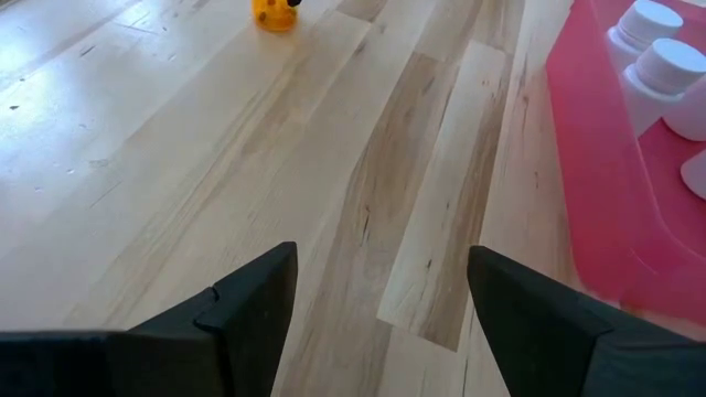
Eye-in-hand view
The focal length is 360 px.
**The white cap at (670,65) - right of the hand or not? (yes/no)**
Yes.

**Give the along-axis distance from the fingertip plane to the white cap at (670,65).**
Approx. 14.5 centimeters.

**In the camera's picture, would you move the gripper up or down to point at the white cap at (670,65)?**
Up.

